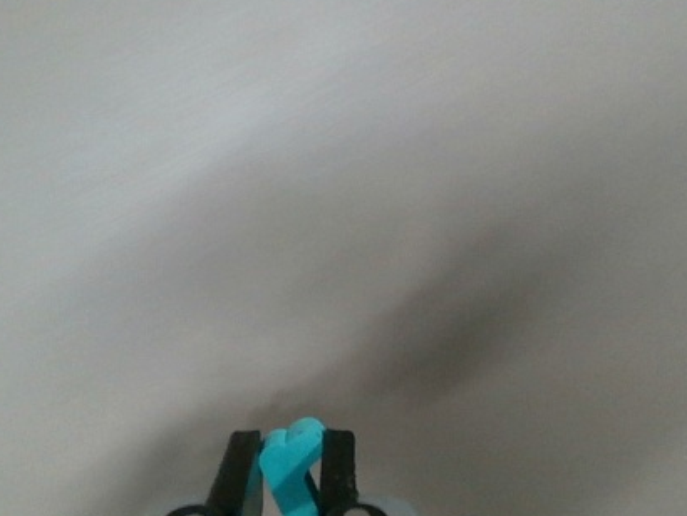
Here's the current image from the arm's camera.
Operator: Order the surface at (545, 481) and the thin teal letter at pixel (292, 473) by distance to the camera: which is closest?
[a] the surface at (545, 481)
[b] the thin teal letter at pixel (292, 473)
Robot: [b] the thin teal letter at pixel (292, 473)
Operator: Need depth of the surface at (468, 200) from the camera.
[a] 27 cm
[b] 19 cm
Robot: [b] 19 cm
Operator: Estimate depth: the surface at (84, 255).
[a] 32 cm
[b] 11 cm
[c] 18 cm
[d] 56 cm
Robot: [c] 18 cm
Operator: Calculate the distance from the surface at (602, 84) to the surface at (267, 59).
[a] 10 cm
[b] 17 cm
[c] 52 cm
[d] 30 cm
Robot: [a] 10 cm
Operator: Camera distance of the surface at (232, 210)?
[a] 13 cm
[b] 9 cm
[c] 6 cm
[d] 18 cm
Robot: [d] 18 cm
